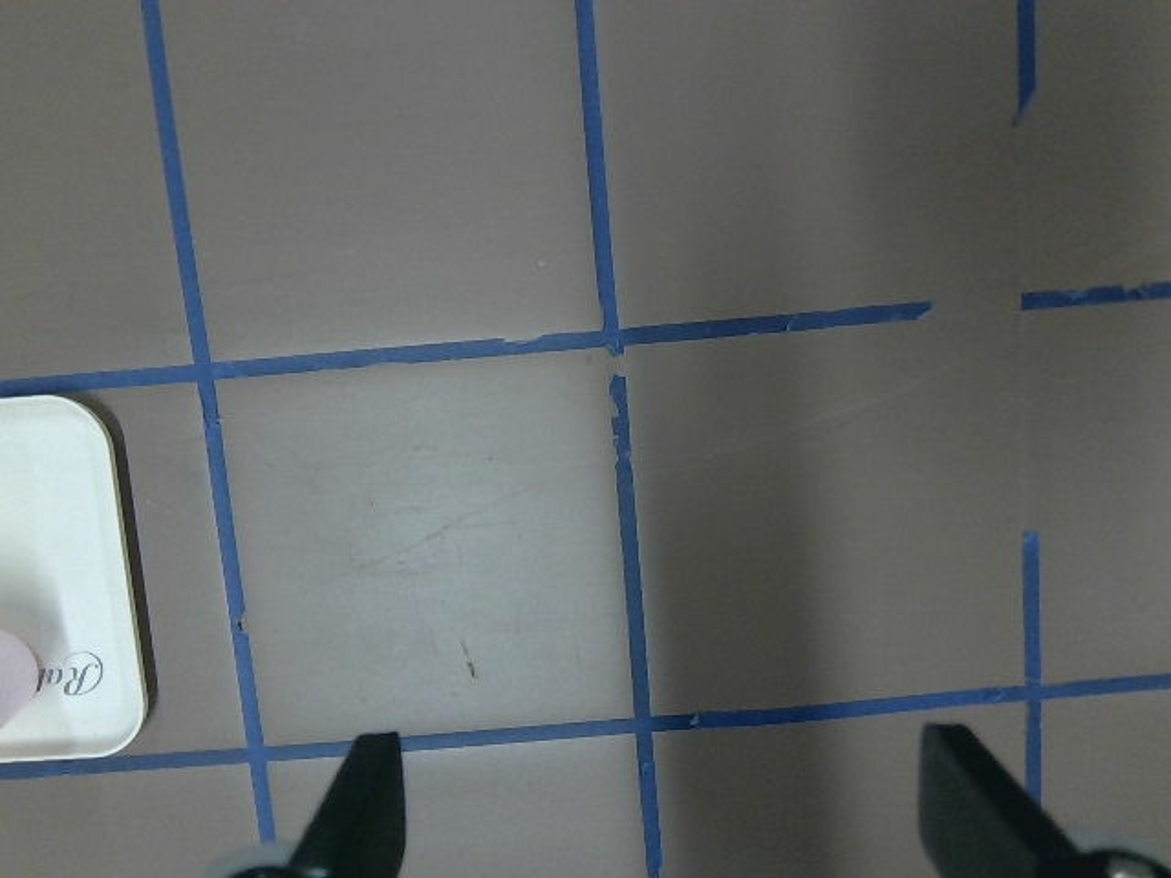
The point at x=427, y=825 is 0 millimeters above the table.
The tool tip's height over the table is 347 millimeters.
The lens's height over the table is 499 millimeters.
